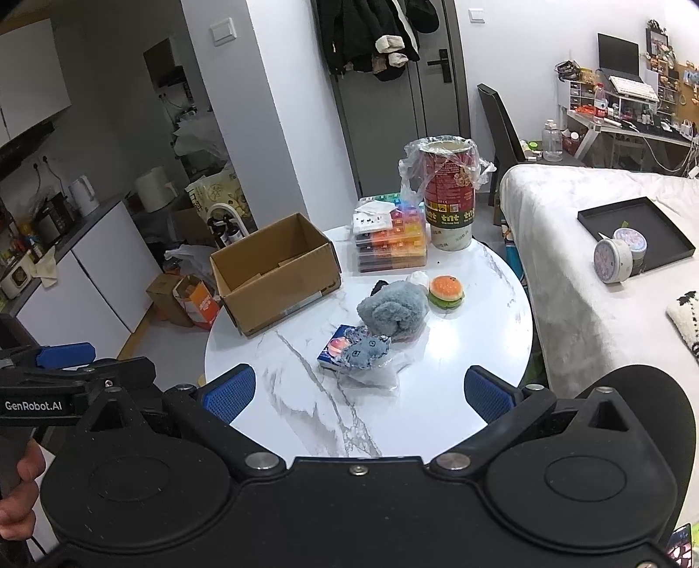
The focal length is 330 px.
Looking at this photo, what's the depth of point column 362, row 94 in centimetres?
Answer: 172
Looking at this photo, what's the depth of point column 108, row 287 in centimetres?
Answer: 144
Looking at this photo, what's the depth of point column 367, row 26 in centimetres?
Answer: 123
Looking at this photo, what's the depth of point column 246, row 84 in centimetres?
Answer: 93
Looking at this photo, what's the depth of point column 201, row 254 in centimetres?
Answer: 158
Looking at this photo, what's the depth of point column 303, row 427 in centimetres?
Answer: 40
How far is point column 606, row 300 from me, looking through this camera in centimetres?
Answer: 73
